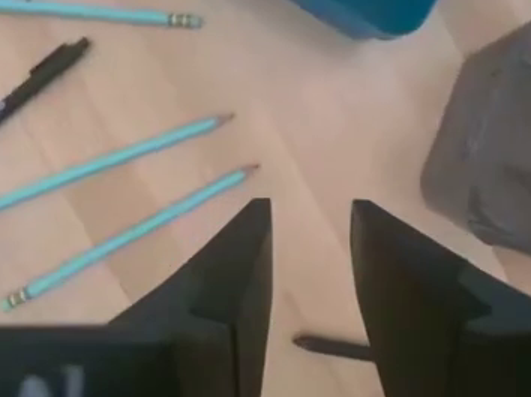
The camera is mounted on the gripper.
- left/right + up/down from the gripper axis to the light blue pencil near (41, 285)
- To center the light blue pencil near (41, 285) on the tool axis, the gripper moves 16.4 centimetres to the left and 14.4 centimetres down.
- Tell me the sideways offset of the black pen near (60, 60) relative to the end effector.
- For the black pen near (60, 60): 14.8 centimetres to the left.
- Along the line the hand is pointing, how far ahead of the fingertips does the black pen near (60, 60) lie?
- Around 21.1 centimetres forward.
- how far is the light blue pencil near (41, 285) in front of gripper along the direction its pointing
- Approximately 16.7 centimetres.
